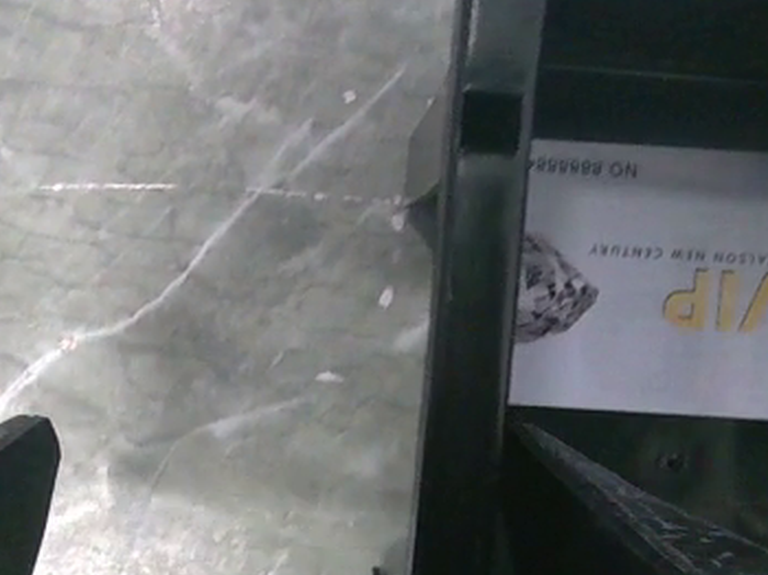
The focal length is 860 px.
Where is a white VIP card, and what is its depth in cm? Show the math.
Pixel: (701, 282)
Opposite edges: (709, 415), (726, 152)
Span in pixels = √((726 − 709)² + (415 − 152)²) = 264 px
Actual span ≈ 5.3 cm
Distance = focal length × actual span ÷ span in pixels = 860 × 5.3 ÷ 264 = 17.3 cm
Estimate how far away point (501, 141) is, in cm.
10.0
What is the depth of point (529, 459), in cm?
13.1
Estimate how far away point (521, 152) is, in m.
0.099
